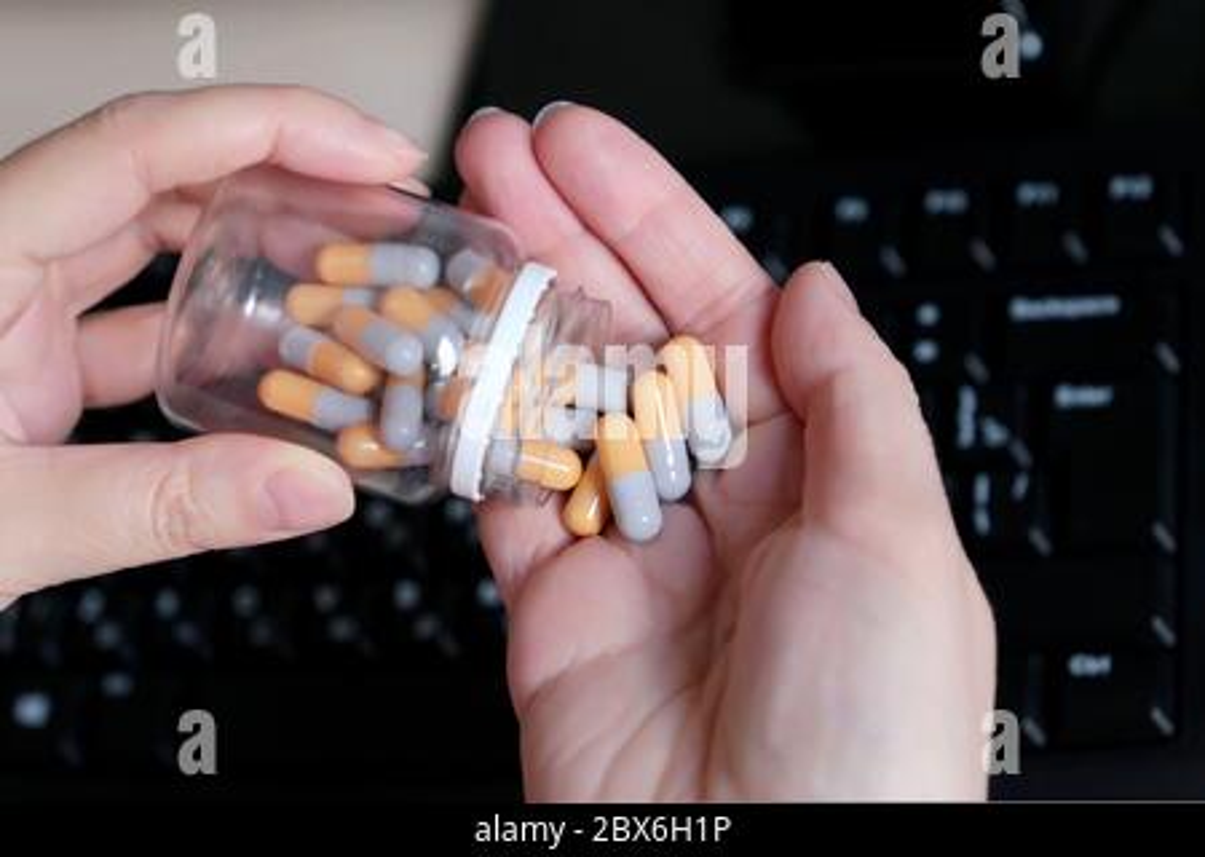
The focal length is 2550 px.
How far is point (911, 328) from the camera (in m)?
0.424
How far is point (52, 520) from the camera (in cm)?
38.1
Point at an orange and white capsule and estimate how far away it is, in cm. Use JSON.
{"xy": [697, 397], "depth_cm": 39.9}
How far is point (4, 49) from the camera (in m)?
0.490
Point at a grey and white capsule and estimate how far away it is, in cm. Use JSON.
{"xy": [378, 263], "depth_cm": 40.1}
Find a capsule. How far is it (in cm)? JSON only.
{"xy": [662, 435], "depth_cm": 40.0}
